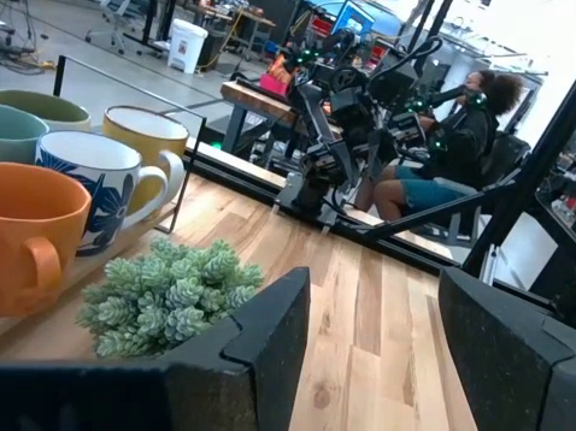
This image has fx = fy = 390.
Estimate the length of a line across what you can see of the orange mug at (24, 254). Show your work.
True size ≈ 12.4 cm
Endpoints: (24, 164), (24, 316)
Size in pixels = 316 − 164 = 152 px
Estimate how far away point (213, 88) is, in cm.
498.6
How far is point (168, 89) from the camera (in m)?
4.210
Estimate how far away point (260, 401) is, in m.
0.061
